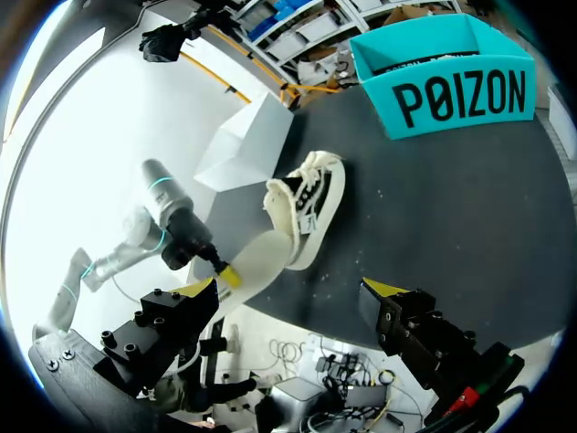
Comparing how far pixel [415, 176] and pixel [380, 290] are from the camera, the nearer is pixel [380, 290].
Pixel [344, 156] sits 41.9 cm from the camera.
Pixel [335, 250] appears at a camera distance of 34.8 cm.
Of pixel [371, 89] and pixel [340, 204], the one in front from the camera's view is pixel [371, 89].
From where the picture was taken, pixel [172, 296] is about 7.4 cm away.
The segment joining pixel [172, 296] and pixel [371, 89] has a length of 35.8 cm.
